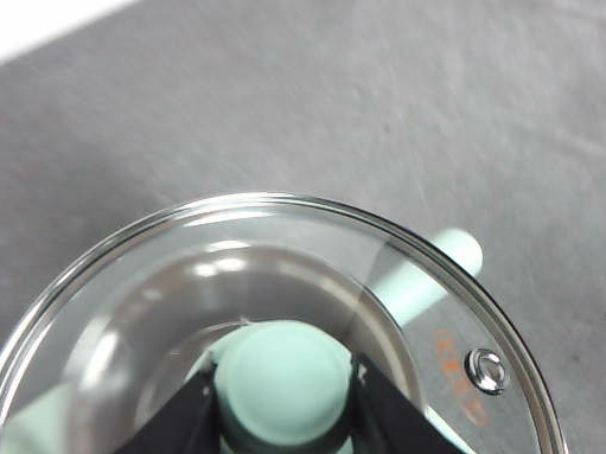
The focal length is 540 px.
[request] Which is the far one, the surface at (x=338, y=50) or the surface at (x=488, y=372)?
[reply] the surface at (x=338, y=50)
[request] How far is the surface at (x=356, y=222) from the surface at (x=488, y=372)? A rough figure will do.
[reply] 0.06m
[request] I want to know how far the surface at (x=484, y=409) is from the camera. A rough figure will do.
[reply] 0.16m
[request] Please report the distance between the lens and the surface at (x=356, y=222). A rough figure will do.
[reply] 0.19m
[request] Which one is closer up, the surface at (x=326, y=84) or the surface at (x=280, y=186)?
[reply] the surface at (x=280, y=186)
